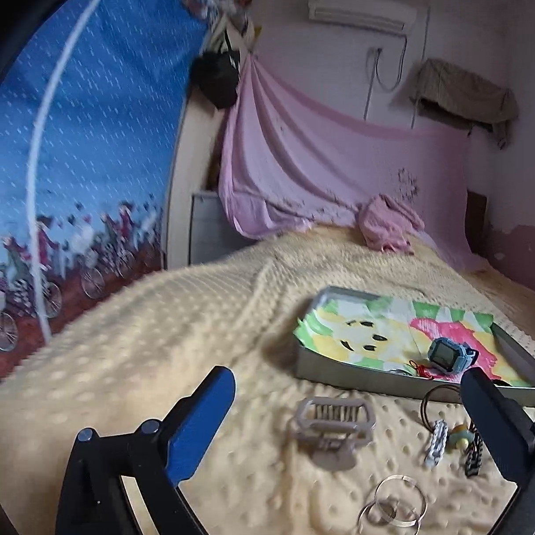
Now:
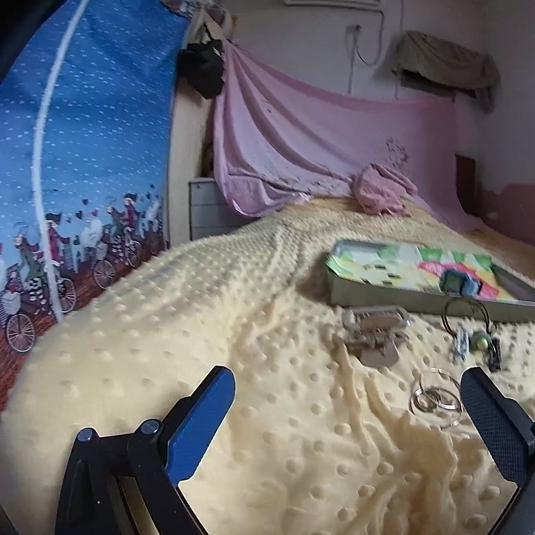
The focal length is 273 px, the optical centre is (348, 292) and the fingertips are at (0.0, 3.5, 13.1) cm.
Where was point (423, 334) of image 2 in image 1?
[394, 430]
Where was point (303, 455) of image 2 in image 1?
out of view
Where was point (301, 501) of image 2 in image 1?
out of view
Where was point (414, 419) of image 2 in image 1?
out of view
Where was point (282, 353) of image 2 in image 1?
[221, 446]
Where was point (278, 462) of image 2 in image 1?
out of view
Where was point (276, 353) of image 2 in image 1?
[215, 445]
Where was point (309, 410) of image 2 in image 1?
[239, 519]
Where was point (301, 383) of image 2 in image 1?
[235, 486]
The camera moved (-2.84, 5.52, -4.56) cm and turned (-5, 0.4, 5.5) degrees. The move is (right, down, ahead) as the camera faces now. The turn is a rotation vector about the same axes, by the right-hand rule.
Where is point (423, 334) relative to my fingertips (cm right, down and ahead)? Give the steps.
Match in image 1: (394, 430)
Lens distortion: too large to triangulate
Depth by eye ≈ 27.5 cm
Right of the camera ≈ 7.9 cm
Down from the camera ≈ 4.4 cm
Offset = (right, down, depth) - fingertips = (7.9, 4.4, 27.5) - (0.0, 3.5, 13.1) = (7.9, 0.9, 14.4) cm
Between the fingers? no
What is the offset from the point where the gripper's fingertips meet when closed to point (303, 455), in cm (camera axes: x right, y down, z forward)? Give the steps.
Match in image 1: out of view, so can't triangulate
Depth by eye ≈ 14.0 cm
Right of the camera ≈ -2.7 cm
Down from the camera ≈ 9.8 cm
Offset = (right, down, depth) - fingertips = (-2.7, 9.8, 14.0) - (0.0, 3.5, 13.1) = (-2.7, 6.3, 0.9) cm
Between the fingers? no
